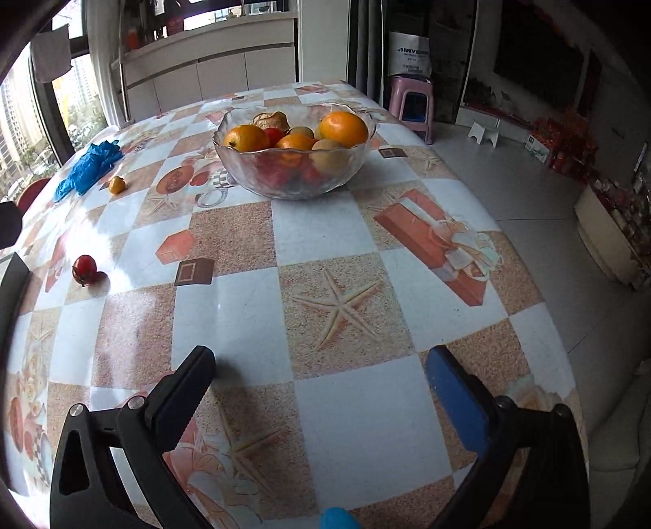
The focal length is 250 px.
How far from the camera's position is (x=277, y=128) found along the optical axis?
187 millimetres

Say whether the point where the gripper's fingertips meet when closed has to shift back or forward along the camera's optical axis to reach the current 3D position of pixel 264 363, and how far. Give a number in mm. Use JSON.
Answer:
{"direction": "back", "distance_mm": 18}

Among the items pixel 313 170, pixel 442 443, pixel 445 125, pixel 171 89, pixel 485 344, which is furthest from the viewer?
pixel 445 125

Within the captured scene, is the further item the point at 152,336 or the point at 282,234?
the point at 282,234

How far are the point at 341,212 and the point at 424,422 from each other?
0.140 metres

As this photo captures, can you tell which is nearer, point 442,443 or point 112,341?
point 442,443

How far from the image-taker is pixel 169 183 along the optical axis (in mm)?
204

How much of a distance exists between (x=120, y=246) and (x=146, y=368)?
11.4 cm

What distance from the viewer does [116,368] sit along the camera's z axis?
102mm

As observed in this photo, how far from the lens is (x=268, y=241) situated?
0.512 ft

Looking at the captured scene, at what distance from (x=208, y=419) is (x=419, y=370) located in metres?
0.102

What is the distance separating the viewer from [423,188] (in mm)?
184

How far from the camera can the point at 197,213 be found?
0.173m

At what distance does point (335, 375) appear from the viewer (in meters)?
0.108

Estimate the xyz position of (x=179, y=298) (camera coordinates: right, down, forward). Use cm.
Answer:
(-8.2, 1.2, 13.0)

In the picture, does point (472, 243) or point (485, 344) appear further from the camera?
point (472, 243)

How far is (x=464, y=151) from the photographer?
145.9cm

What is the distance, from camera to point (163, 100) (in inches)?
39.36

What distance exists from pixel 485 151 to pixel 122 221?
2294 millimetres

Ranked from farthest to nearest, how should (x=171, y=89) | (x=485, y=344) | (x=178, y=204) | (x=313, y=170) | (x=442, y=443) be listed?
(x=171, y=89), (x=178, y=204), (x=313, y=170), (x=485, y=344), (x=442, y=443)

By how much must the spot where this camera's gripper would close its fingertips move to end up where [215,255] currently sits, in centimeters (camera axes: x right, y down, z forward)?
(-6.7, -5.1, 2.0)

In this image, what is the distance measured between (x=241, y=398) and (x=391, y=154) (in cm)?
23.6

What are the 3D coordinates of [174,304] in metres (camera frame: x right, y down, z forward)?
(-0.085, 0.015, 0.128)

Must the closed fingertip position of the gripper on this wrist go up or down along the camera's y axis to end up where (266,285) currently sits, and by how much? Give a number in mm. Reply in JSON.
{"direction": "up", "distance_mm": 32}

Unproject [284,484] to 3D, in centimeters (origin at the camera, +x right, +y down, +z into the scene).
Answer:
(-1.5, 8.7, 7.9)

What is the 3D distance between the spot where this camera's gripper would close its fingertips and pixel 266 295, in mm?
40

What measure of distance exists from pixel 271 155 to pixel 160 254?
0.336 feet
